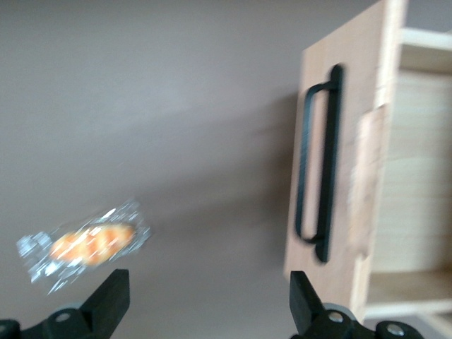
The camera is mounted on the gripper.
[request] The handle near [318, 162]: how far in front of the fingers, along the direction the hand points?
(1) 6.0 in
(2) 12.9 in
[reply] (1)
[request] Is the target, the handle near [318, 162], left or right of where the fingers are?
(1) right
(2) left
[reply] (1)
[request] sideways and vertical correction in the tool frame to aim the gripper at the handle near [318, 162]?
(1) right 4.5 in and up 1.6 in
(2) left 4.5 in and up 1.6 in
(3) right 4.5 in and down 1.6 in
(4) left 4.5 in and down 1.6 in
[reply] (1)
